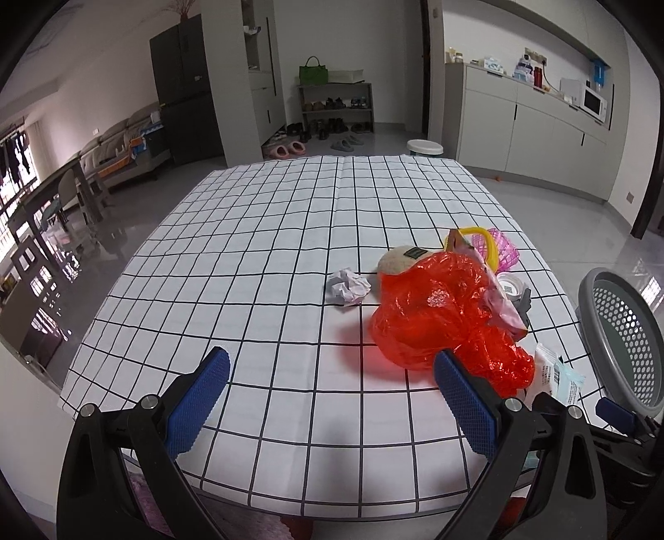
camera-to-point at (372,461) distance (centimetres) = 15
the point at (138,219) observed depth (centimetres) = 158
true distance the point at (138,219) to the point at (464,287) (centimetres) = 223
the point at (384,133) → the point at (372,461) length (centimetres) = 298
the point at (376,119) depth value (centimetres) = 258
depth reading for the point at (189,158) (centimetres) = 237
distance the point at (466,150) to the point at (376,119) (centimetres) = 161
